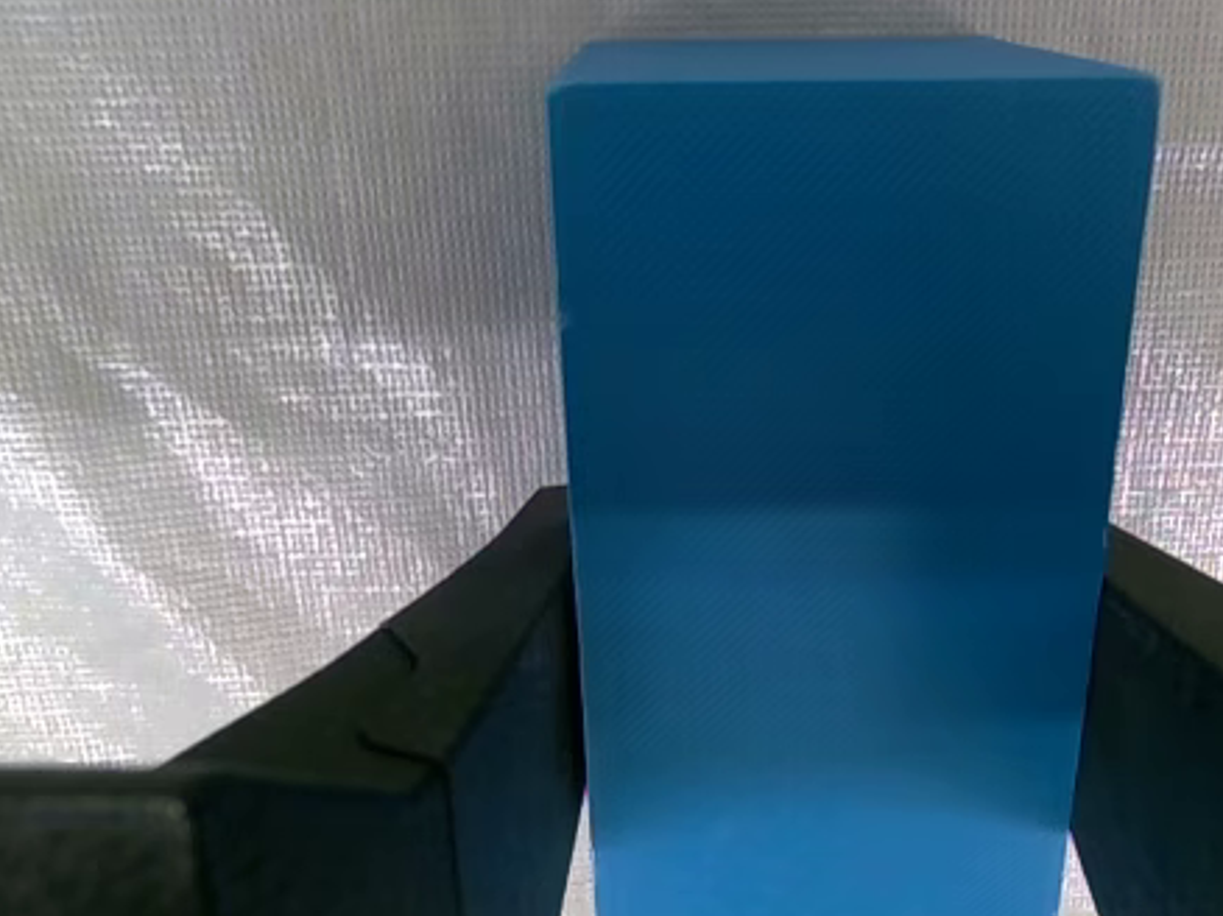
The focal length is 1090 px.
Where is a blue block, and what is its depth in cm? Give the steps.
Position in the image: (844, 518)
Endpoints: (571, 528), (1107, 524)
Span in pixels = √((1107 − 571)² + (528 − 524)²) = 536 px
Physical span ≈ 3.8 cm
Distance from the camera = focal length × physical span / span in pixels = 1090 × 3.8 / 536 = 7.7 cm
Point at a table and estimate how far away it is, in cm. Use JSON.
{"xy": [121, 99], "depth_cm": 10.9}
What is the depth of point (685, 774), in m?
0.08
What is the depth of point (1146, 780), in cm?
7.6
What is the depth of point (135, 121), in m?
0.11
